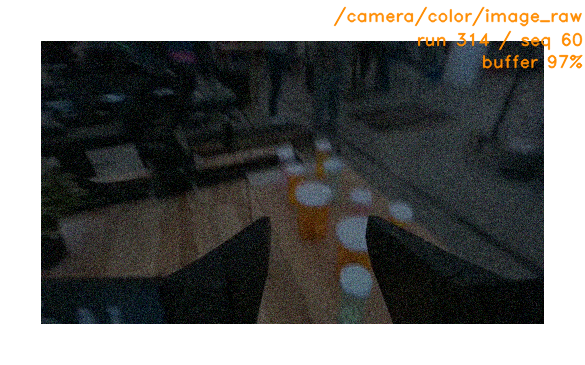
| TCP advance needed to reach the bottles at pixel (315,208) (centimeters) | 18.1 |
